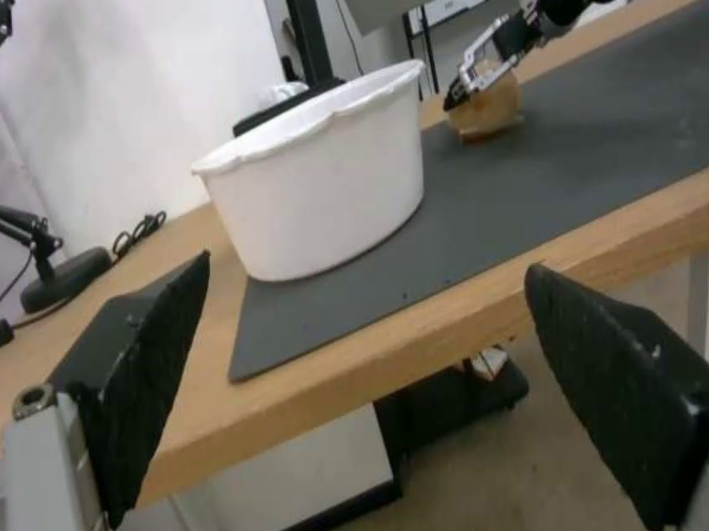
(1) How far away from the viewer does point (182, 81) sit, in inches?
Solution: It's 31.1 in away.
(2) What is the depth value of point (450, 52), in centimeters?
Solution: I'd estimate 298.4 cm.
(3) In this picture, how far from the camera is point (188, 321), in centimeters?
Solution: I'd estimate 11.3 cm.
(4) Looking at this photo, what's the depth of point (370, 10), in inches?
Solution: Close to 76.9 in.
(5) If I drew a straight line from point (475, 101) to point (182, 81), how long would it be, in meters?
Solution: Looks like 0.589 m.
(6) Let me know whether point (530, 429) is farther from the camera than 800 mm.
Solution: yes
